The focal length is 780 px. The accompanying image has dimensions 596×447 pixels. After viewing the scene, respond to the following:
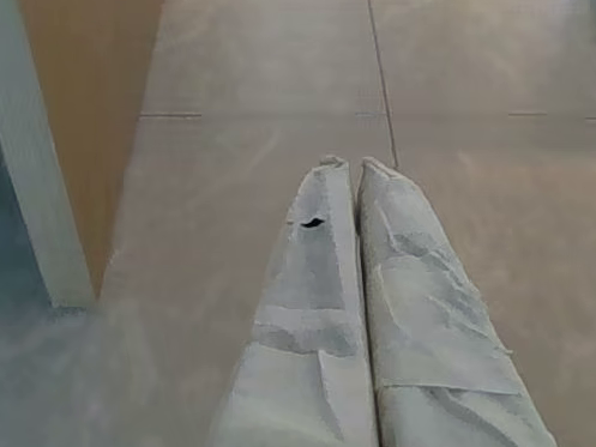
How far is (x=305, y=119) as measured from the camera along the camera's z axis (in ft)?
4.10

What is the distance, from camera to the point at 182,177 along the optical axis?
1141 millimetres

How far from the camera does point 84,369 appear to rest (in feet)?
2.94

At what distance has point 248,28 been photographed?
4.757ft

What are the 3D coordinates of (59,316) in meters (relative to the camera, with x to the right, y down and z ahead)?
(-0.296, 0.116, 0.949)

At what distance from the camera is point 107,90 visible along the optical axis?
1.01 meters

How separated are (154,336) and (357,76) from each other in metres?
0.63

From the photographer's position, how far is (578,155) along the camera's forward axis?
1.20 metres

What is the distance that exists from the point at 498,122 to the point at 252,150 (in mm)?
399

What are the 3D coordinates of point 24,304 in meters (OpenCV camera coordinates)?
(-0.343, 0.102, 0.960)

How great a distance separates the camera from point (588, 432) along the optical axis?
854 mm

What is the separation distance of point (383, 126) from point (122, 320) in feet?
1.75

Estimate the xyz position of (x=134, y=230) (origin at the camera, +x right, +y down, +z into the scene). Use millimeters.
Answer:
(-225, 10, 1059)

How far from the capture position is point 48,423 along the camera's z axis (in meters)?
0.84

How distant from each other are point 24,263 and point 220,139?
35.9cm

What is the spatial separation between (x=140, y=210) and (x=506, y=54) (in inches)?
28.76

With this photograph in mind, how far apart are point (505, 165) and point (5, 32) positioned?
76.2 centimetres

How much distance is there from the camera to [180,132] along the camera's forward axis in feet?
4.01
